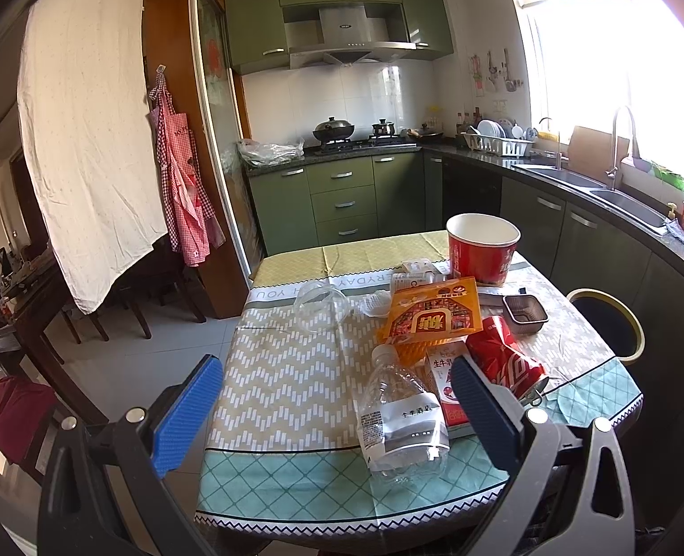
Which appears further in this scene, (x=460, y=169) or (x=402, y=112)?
(x=402, y=112)

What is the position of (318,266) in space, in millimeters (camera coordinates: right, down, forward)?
(-49, -25, 578)

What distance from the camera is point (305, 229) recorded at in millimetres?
1993

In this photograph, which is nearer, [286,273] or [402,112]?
[286,273]

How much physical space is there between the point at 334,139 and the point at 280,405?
6.543 ft

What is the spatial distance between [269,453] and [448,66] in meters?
2.71

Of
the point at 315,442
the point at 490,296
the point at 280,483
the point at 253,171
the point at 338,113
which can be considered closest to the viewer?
the point at 280,483

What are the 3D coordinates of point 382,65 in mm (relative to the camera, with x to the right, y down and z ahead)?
(368, -1871, 1871)

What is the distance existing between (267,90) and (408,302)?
225.8cm

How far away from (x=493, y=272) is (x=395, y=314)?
0.669 feet

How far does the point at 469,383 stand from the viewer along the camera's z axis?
8.9cm

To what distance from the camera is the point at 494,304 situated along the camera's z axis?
39.7 centimetres

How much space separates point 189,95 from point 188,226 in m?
0.66

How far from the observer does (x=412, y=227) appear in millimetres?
2166

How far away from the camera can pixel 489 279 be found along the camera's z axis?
0.44 meters

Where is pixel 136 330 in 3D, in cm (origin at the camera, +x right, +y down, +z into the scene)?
(-154.9, 39.1, 162.3)

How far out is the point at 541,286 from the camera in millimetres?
414

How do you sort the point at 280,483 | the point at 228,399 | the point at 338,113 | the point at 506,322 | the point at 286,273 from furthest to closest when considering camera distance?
the point at 338,113 → the point at 286,273 → the point at 506,322 → the point at 228,399 → the point at 280,483

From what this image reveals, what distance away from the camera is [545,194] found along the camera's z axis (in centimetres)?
86.1

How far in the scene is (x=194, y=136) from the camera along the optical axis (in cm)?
104.9

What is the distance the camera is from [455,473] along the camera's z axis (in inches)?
7.78

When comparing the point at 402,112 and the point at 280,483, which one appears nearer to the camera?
the point at 280,483

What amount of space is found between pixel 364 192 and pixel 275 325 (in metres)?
1.68
